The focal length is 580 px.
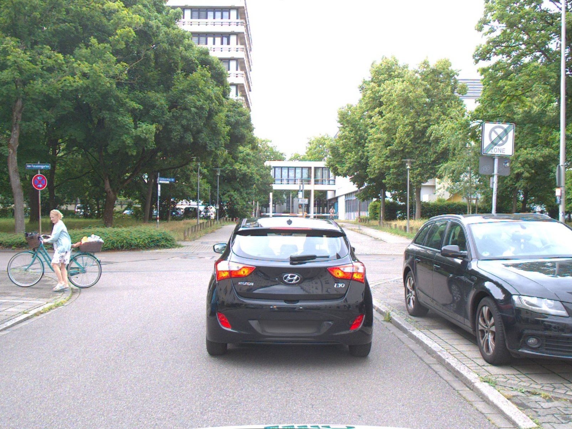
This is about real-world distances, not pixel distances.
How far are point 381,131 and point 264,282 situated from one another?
44448 mm

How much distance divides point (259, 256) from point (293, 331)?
5.43ft

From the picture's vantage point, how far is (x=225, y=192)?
56446mm

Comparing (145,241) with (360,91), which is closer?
(145,241)

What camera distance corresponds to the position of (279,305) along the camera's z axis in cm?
552

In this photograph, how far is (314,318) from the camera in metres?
5.55

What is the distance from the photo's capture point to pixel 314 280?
18.5ft

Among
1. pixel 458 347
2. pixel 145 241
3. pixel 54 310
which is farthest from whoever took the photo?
pixel 145 241

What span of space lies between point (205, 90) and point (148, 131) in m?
4.02

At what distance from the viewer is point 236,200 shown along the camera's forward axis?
184ft

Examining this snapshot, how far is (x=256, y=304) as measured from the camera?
5.63m

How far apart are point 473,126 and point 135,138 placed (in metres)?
18.9

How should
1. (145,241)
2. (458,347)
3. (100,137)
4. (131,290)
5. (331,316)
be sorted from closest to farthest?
1. (331,316)
2. (458,347)
3. (131,290)
4. (145,241)
5. (100,137)

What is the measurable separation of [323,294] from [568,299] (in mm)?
2193

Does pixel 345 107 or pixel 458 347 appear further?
pixel 345 107

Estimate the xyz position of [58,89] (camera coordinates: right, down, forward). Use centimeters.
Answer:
(-883, -463, 2228)

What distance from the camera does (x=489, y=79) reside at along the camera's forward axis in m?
25.7

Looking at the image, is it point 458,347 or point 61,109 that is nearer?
point 458,347

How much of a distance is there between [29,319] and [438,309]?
6.03 m

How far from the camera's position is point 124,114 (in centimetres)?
2621

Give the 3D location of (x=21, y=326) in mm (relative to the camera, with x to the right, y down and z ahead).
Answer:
(-3793, 1530, 8249)

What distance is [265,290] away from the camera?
5.59 m

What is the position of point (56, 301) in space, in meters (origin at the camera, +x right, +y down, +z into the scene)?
(-4.07, 1.47, 10.19)
